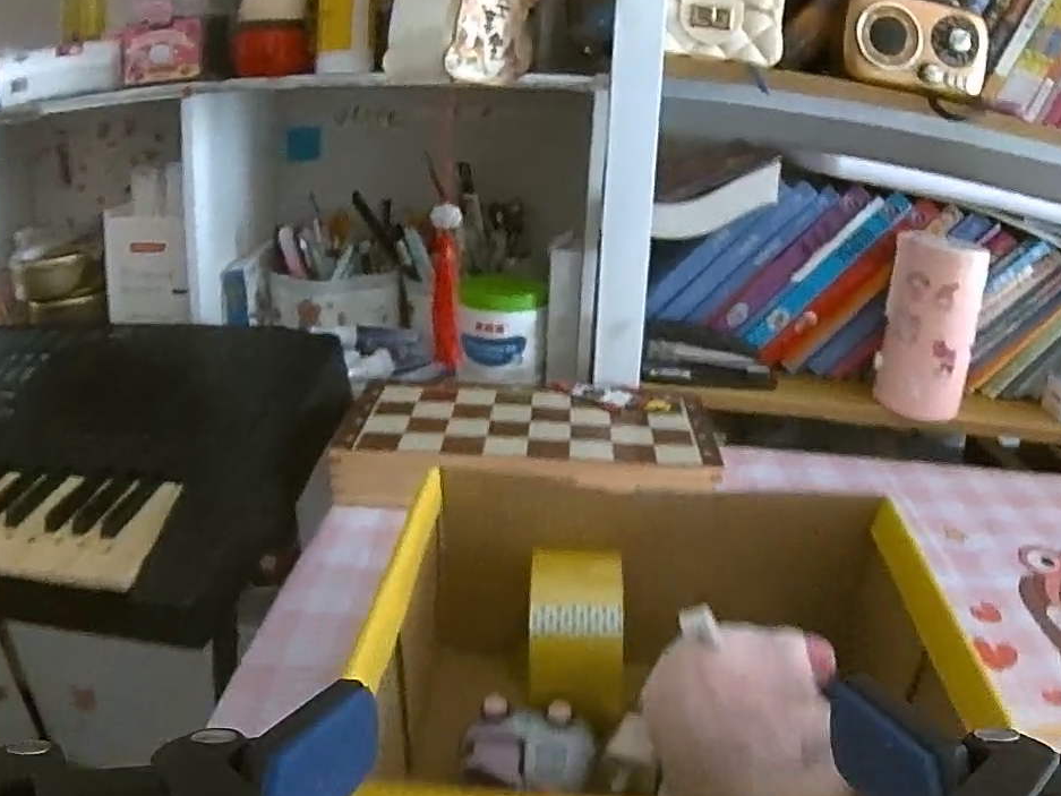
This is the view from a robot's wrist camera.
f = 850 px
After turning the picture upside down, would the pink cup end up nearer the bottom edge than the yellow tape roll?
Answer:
Yes
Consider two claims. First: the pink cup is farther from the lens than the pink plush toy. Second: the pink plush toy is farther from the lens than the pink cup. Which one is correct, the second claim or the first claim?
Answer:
The first claim
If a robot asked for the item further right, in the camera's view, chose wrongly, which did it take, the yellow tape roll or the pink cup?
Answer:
The yellow tape roll
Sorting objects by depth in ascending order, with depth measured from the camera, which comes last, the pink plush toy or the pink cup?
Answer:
The pink cup
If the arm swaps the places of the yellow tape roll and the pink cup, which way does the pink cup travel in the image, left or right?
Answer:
Left
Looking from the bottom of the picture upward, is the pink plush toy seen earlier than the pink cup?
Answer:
Yes
